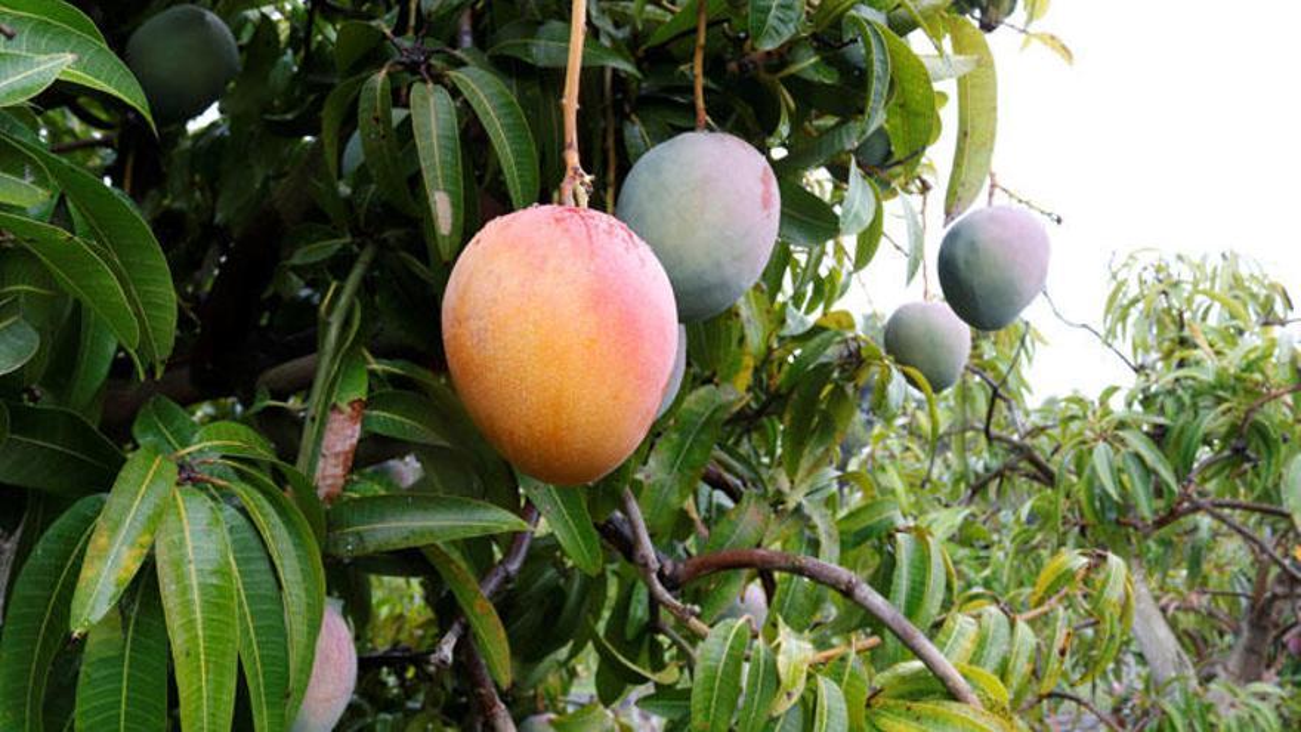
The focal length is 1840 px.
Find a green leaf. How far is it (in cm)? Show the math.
Position in the image: (293, 575)
Opposite edges: (269, 481), (296, 714)
Span in pixels = sqrt((296 - 269)^2 + (714 - 481)^2) = 235 px
True span: about 13.5 cm
Distance = focal length * true span / span in pixels = 1840 * 13.5 / 235 = 105.7 cm
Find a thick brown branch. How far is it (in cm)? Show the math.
Position in the image: (846, 590)
Opposite edges: (692, 558), (979, 700)
Span in pixels = sqrt((979 - 692)^2 + (700 - 558)^2) = 320 px
True span: about 23.4 cm
Distance = focal length * true span / span in pixels = 1840 * 23.4 / 320 = 134.6 cm
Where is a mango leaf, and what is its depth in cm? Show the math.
Position in the image: (972, 119)
Opposite edges: (960, 215), (976, 27)
Span in pixels = sqrt((976 - 960)^2 + (215 - 27)^2) = 189 px
True span: about 13.4 cm
Distance = focal length * true span / span in pixels = 1840 * 13.4 / 189 = 130.5 cm
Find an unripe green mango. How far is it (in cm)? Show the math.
Position in the image: (704, 216)
Opposite edges: (688, 133), (723, 309)
Span in pixels = sqrt((723 - 688)^2 + (309 - 133)^2) = 179 px
True span: about 11.0 cm
Distance = focal length * true span / span in pixels = 1840 * 11.0 / 179 = 113.1 cm
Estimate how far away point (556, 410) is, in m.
0.97
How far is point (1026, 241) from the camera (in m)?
1.50
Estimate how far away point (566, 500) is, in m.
1.30
